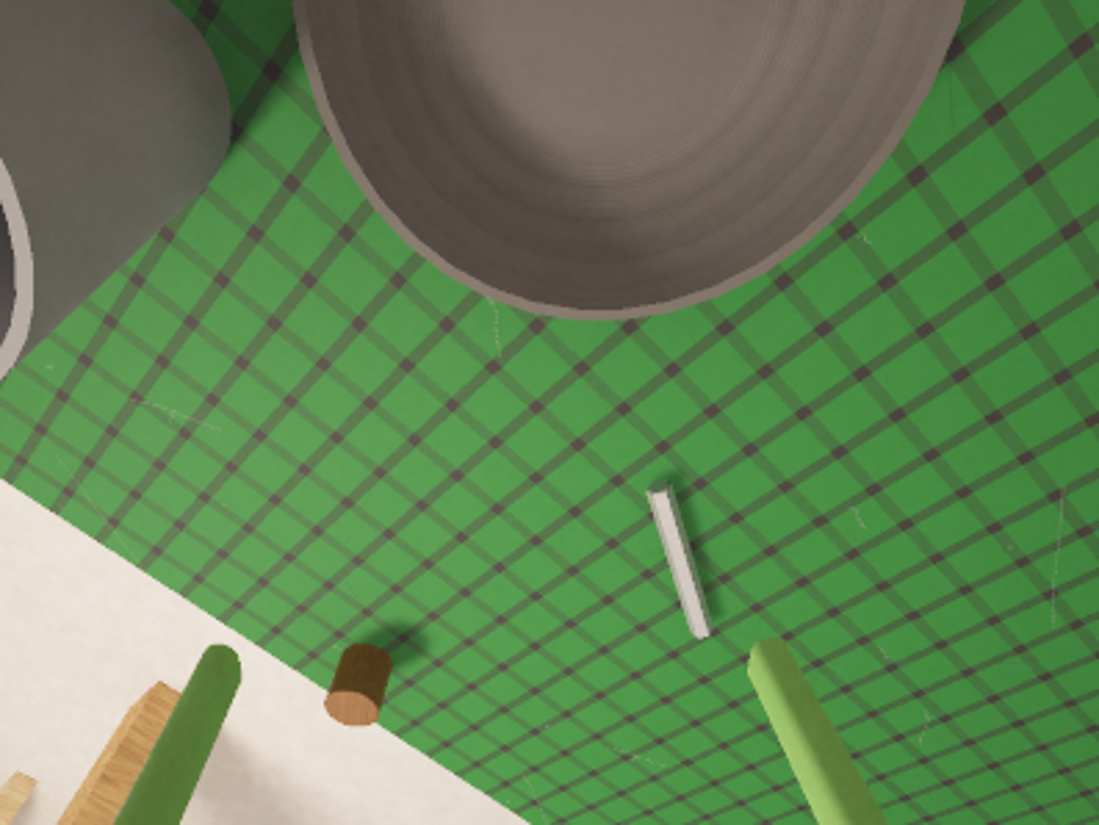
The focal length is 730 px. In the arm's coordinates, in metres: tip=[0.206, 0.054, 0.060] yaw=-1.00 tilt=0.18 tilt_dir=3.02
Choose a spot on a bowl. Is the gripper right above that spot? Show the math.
Bowl: pixel (624, 37)
Going straight down, the gripper lands at: (537, 346)
Gap right in the image ≈ 0.020 m
Gap up in the image ≈ 0.086 m
Image right, in the arm's axes = (cos(yaw), sin(yaw)) = (cos(-1.00), sin(-1.00)) = (0.540, -0.841)
Image up, in the arm's axes = (-sin(yaw), cos(yaw)) = (0.841, 0.540)
Move = gap right × image right + gap up × image up = 0.020 × (0.540, -0.841) + 0.086 × (0.841, 0.540) = (0.083, 0.030) m
New position = tip + move = (0.206, 0.054) + (0.083, 0.030) = (0.289, 0.084) m
Length of the move = √(0.083² + 0.030²) = 0.088 m
Lined up (within 0.02 m)? 0.088 ≥ 0.02, so no
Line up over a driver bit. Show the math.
Driver bit: pixel (679, 557)
Going straight down, the gripper lands at: (537, 346)
Gap right in the image ≈ 0.055 m
Gap up in the image ≈ -0.078 m
Image right, in the arm's axes = (cos(yaw), sin(yaw)) = (cos(-1.00), sin(-1.00)) = (0.540, -0.841)
Image up, in the arm's axes = (-sin(yaw), cos(yaw)) = (0.841, 0.540)
Move = gap right × image right + gap up × image up = 0.055 × (0.540, -0.841) + (-0.078) × (0.841, 0.540) = (-0.036, -0.088) m
New position = tip + move = (0.206, 0.054) + (-0.036, -0.088) = (0.170, -0.034) m
Length of the move = √((-0.036)² + (-0.088)²) = 0.095 m
Already lined up (within 0.02 m)? 0.095 ≥ 0.02, so no
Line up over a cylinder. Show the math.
Cylinder: pixel (358, 685)
Going straight down, the gripper lands at: (537, 346)
Gap right in the image ≈ -0.070 m
Gap up in the image ≈ -0.145 m
Image right, in the arm's axes = (cos(yaw), sin(yaw)) = (cos(-1.00), sin(-1.00)) = (0.540, -0.841)
Image up, in the arm's axes = (-sin(yaw), cos(yaw)) = (0.841, 0.540)
Move = gap right × image right + gap up × image up = -0.070 × (0.540, -0.841) + (-0.145) × (0.841, 0.540) = (-0.160, -0.019) m
New position = tip + move = (0.206, 0.054) + (-0.160, -0.019) = (0.046, 0.035) m
Length of the move = √((-0.160)² + (-0.019)²) = 0.161 m
Already lined up (within 0.02 m)? 0.161 ≥ 0.02, so no
